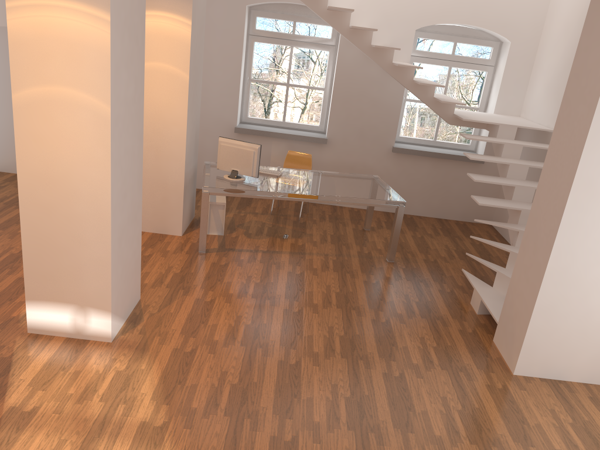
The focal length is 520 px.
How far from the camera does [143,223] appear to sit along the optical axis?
19.6ft

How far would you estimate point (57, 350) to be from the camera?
12.3ft

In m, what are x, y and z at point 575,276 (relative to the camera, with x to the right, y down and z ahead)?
(2.05, 0.38, 3.86)

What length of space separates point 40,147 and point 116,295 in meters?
1.19

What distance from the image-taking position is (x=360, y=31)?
6.39 m

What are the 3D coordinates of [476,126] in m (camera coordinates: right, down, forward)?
(2.28, -1.28, 6.74)

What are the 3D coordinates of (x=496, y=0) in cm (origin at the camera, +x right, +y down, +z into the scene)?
(259, -296, 684)

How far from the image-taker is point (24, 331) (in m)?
3.92

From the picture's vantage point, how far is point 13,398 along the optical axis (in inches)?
128

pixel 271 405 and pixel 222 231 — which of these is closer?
pixel 271 405

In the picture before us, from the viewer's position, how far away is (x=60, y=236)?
3631 mm

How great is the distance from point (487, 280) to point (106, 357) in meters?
4.14

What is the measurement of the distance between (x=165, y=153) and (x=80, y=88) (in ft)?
7.89

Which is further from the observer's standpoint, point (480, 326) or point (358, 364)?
point (480, 326)

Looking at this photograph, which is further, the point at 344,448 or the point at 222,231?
the point at 222,231

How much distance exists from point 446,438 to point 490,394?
2.29 feet

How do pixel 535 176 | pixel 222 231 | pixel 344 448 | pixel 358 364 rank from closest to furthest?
pixel 344 448, pixel 358 364, pixel 222 231, pixel 535 176

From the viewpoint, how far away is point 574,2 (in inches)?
244

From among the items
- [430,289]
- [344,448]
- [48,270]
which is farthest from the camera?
[430,289]

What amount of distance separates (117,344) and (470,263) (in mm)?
4204

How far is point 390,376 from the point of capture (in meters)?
3.94

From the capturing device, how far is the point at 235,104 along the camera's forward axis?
7.38 meters

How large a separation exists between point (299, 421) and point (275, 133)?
15.8ft
